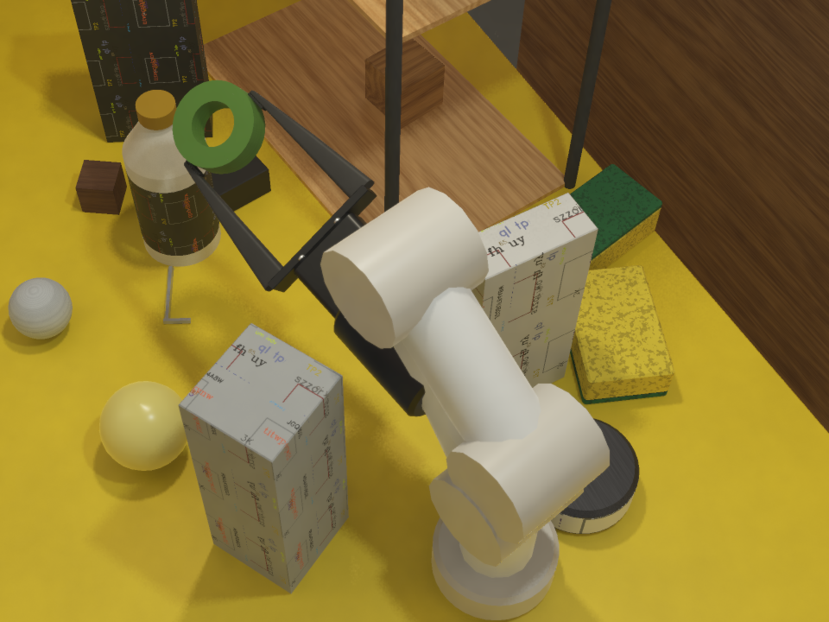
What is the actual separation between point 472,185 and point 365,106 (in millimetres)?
135

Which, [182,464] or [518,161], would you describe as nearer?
[182,464]

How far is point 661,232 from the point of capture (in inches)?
64.91

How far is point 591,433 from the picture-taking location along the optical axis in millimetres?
759

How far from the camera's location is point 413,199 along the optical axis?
750mm

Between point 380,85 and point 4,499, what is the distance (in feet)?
1.59

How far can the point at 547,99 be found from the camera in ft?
5.84

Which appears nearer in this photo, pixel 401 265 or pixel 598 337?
pixel 401 265

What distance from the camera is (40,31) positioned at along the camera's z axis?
1.23m

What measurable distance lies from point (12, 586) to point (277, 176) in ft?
1.39

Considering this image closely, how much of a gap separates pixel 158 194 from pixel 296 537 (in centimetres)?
30.7

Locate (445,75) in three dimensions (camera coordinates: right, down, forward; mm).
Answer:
(29, -224, 1198)

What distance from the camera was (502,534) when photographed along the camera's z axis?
77.3 centimetres

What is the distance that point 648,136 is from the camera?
1583 millimetres

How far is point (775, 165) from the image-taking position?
137.3 cm

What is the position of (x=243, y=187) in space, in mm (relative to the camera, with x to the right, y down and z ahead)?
(-148, -106, 1088)

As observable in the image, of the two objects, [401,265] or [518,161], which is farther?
[518,161]

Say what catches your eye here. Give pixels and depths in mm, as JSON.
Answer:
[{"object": "sponge", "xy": [619, 339], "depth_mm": 993}, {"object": "cube", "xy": [414, 81], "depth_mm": 1121}]
